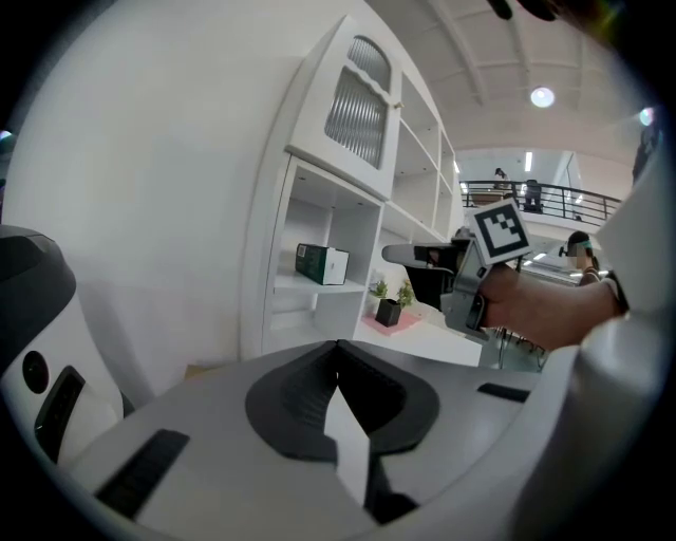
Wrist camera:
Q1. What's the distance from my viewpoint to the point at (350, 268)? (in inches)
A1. about 20 inches

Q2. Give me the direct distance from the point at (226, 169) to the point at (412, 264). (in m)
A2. about 0.51 metres

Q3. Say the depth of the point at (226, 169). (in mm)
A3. about 348 millimetres

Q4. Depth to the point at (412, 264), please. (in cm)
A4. about 18 centimetres

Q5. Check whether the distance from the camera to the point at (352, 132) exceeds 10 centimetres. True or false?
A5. true

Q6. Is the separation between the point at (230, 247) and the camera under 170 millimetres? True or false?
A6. false

